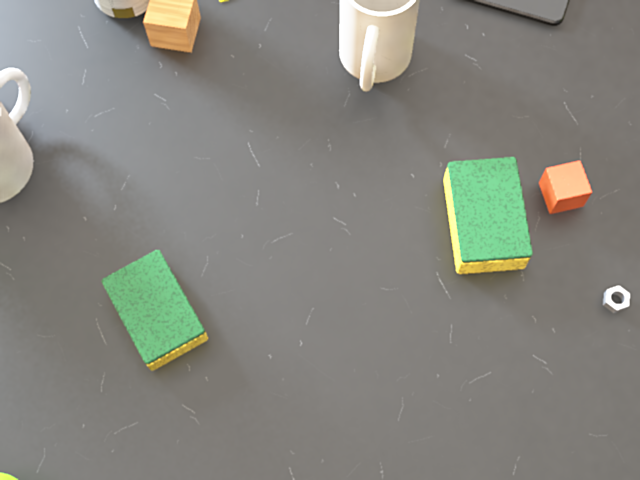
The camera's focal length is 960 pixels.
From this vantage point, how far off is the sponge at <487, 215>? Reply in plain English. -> The camera is 83.2 centimeters from the sponge at <487, 215>.
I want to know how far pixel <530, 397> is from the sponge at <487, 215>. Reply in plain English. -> ~15.8 centimeters
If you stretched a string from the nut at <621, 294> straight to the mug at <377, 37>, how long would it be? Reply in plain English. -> It comes to 30.7 centimeters.
